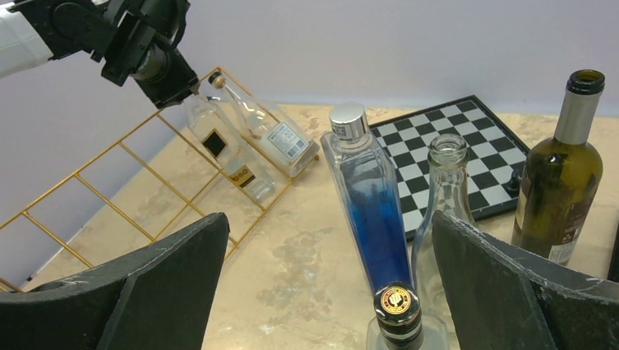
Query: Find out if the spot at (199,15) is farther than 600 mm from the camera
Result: Yes
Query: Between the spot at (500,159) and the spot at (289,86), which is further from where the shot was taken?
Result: spot at (289,86)
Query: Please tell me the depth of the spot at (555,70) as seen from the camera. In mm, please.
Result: 660
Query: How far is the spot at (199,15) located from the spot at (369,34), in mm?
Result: 469
